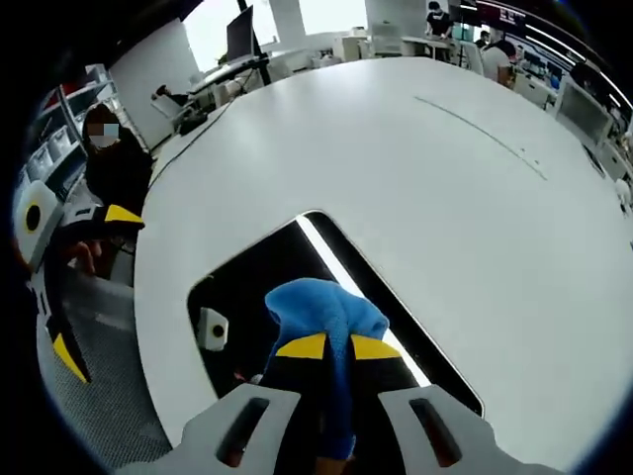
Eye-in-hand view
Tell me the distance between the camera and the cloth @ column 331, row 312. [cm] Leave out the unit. 11.8
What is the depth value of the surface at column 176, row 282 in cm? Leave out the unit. 18.2
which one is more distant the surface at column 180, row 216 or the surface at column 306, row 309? surface at column 180, row 216
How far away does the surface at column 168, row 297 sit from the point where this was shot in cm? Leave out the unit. 17.4
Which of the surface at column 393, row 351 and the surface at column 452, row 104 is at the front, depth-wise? surface at column 393, row 351
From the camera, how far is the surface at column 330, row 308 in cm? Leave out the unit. 12.0
